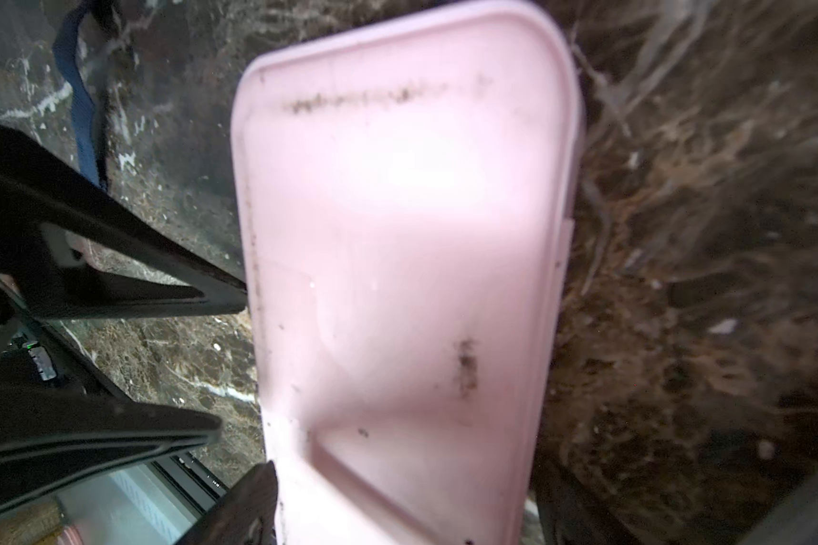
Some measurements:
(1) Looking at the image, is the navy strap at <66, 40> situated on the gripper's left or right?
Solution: left
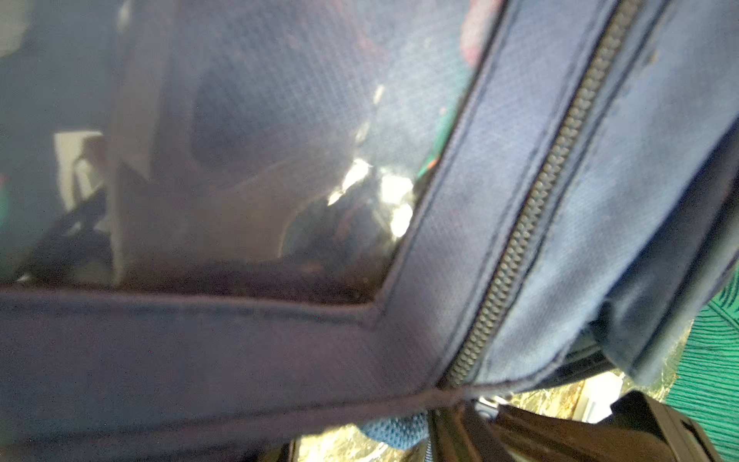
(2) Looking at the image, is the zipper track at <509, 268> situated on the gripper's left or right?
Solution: right
